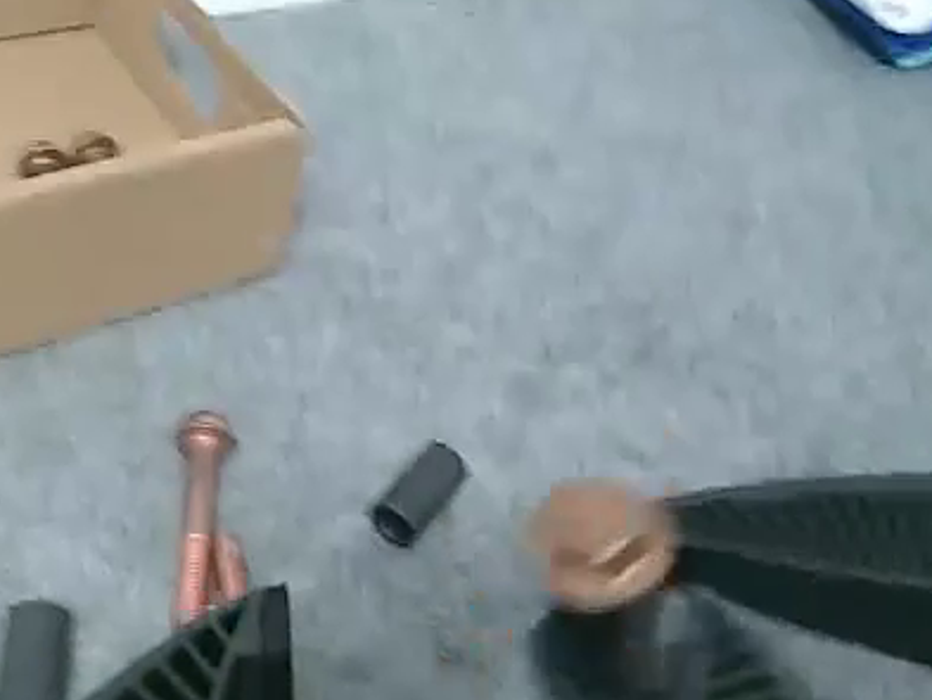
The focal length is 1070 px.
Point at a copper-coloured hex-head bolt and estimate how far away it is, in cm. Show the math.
Position in the image: (601, 539)
Endpoints: (530, 545), (674, 545)
Span in pixels = 674 - 530 = 144 px
True span ≈ 2.0 cm
Distance = focal length * true span / span in pixels = 1070 * 2.0 / 144 = 14.9 cm
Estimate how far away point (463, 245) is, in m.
0.445
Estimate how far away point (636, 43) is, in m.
0.568
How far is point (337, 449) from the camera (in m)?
0.368
